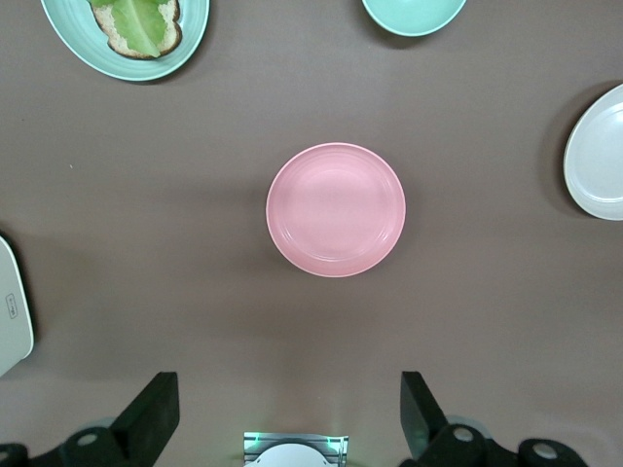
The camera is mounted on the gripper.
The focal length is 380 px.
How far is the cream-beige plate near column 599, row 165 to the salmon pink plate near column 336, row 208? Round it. ~38 cm.
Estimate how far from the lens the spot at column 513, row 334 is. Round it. ~63 cm.
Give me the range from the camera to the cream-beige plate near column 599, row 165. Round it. ~54 cm.
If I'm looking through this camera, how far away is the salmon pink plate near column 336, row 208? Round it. ~56 cm.
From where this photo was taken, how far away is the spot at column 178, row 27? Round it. ~47 cm.
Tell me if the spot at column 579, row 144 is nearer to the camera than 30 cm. No.
